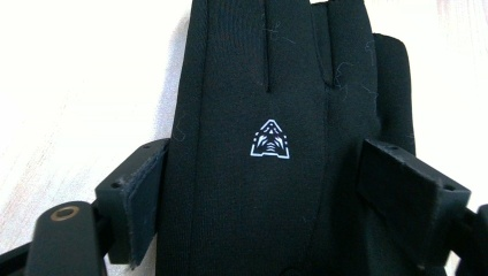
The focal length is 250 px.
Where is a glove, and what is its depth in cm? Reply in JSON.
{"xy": [283, 104], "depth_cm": 9.8}
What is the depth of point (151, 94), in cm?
11.7
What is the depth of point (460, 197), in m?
0.063
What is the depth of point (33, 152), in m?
0.102
